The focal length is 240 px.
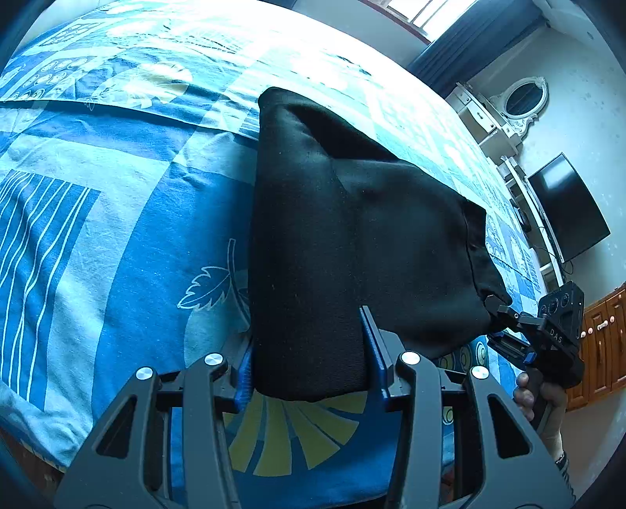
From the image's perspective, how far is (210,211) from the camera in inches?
6.21

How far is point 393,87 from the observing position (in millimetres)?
596

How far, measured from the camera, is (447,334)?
157mm

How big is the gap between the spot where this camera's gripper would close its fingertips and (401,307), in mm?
60

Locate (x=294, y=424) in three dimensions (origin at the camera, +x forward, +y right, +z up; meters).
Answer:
(0.120, -0.011, -0.104)

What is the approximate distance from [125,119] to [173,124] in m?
0.05

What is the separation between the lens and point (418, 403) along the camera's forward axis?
0.05m

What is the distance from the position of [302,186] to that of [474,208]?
242 millimetres

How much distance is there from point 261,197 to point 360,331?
0.265ft

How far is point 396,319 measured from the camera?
0.462ft

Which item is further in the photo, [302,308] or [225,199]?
[225,199]

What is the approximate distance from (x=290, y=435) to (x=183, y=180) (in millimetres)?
190

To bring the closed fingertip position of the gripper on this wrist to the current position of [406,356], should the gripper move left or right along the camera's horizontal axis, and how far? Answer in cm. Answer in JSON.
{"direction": "right", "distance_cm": 3.4}

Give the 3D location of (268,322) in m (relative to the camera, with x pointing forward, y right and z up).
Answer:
(0.095, -0.018, -0.028)

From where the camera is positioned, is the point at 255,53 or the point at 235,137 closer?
the point at 235,137

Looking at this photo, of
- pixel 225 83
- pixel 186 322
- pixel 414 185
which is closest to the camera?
pixel 186 322

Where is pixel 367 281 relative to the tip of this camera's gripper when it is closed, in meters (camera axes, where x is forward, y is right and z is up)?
(0.009, 0.033, 0.019)

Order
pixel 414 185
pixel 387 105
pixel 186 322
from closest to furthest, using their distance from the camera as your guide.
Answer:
pixel 186 322, pixel 414 185, pixel 387 105

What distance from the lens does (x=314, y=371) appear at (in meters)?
0.09

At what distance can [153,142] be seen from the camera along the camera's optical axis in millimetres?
158

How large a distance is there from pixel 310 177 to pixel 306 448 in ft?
0.53

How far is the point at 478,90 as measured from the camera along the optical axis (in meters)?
2.03

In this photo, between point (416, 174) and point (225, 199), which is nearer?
point (225, 199)

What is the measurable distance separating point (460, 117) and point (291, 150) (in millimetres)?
2956

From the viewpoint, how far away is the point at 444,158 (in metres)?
0.48

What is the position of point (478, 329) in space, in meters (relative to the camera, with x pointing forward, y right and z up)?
(0.175, 0.152, -0.070)

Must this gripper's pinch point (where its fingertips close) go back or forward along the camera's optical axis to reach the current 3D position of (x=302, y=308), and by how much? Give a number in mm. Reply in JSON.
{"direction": "back", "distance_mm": 34}
